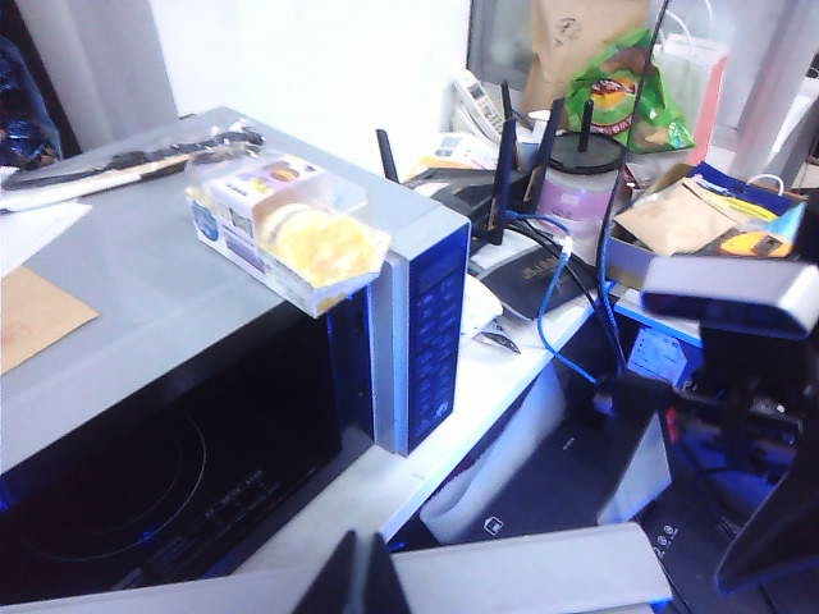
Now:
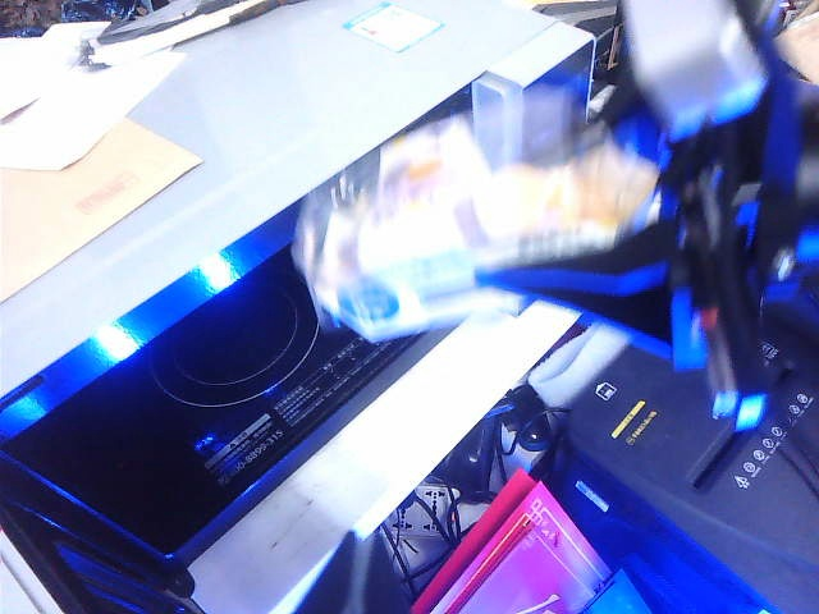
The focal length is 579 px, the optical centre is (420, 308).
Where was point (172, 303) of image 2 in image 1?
[52, 462]
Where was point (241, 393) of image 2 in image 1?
[112, 545]
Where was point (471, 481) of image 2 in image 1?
out of view
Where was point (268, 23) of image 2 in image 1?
[178, 183]
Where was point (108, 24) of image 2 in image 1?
[14, 171]
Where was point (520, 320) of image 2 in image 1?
[408, 461]
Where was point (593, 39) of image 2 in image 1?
[468, 220]
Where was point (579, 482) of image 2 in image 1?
out of view
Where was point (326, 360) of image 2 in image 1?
[209, 505]
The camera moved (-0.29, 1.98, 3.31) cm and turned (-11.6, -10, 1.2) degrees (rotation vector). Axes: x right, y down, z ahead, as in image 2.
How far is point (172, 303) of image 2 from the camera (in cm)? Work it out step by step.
Same point in image 1: (52, 462)
Lens distortion: small
Without the rotation = (52, 462) rotated by (11.6, 10, -1.2) degrees = (191, 339)
Parallax in y = 339 − 303 = 36 px
Pixels from centre = 339 − 308 = 31 px
Depth = (focal length × move down − pixels from centre × move ahead) / parallax = (579 × 1.98 − 31 × 3.31) / 36 = (1146.42 − 102.61) / 36 = 1043.81 / 36 = 29.0 cm
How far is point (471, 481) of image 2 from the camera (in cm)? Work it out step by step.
Same point in image 1: out of view, so can't triangulate
Depth by eye ≈ 89.4 cm
